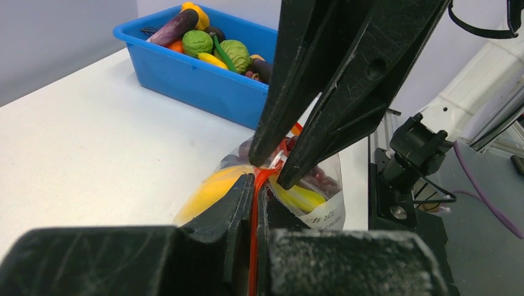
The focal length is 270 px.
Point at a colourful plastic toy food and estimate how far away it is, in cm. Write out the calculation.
Position in the image: (197, 42)
Endpoints: (182, 43), (212, 43)
Size in pixels = 212 - 182 = 30 px
Actual size ~ 6.6 cm
Depth = focal length * actual size / size in pixels = 270 * 6.6 / 30 = 59.4 cm
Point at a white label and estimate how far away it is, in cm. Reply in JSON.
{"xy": [326, 218], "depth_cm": 17.5}
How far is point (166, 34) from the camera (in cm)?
58.8
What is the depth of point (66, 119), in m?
0.495
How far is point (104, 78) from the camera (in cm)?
61.0
